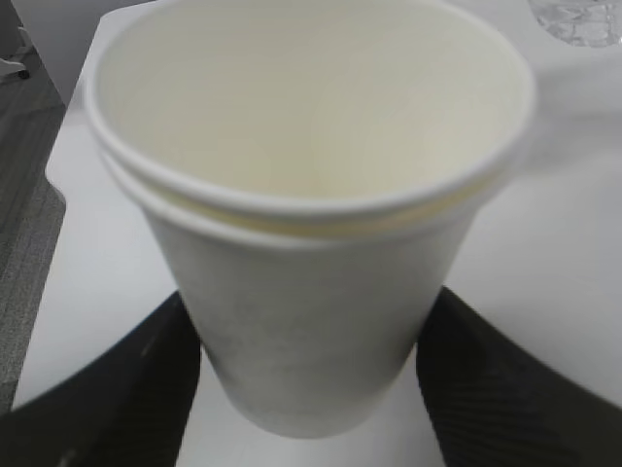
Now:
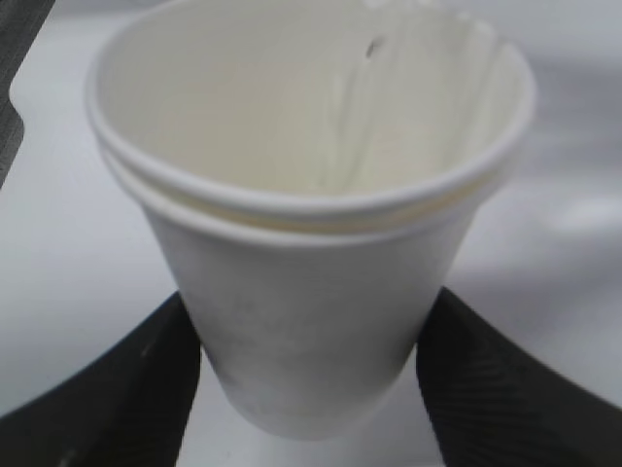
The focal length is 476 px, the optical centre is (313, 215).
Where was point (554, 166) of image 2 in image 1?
[547, 164]
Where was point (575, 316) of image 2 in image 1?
[596, 280]
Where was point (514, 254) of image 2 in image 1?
[529, 239]
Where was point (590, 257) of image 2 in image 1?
[597, 231]
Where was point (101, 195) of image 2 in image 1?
[148, 246]
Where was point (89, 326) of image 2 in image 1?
hidden
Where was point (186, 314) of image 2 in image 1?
on the gripper
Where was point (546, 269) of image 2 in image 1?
[560, 246]
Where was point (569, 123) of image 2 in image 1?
[552, 128]
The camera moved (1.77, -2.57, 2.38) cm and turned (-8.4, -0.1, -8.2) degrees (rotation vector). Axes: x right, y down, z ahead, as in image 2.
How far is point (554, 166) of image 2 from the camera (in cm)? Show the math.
Same point in image 1: (547, 164)
Lens distortion: small
Corrected for the turn = (547, 164) rotated by (8.4, 0.1, 8.2) degrees = (563, 127)
Parallax in y = 127 - 166 = -39 px
Pixels from centre = 127 - 215 = -88 px
Depth = (focal length * move down - pixels from centre * move ahead) / parallax = (476 * (-2.57) - (-88) * 2.38) / (-39) = (-1223.32 - (-209.44)) / (-39) = -1013.88 / (-39) = 26.0 cm
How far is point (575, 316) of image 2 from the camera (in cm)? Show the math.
Same point in image 1: (596, 280)
Lens distortion: small
Corrected for the turn = (596, 280) rotated by (8.4, 0.1, 8.2) degrees = (586, 249)
Parallax in y = 249 - 316 = -67 px
Pixels from centre = 249 - 215 = 34 px
Depth = (focal length * move down - pixels from centre * move ahead) / parallax = (476 * (-2.57) - 34 * 2.38) / (-67) = (-1223.32 - 80.92) / (-67) = -1304.24 / (-67) = 19.5 cm
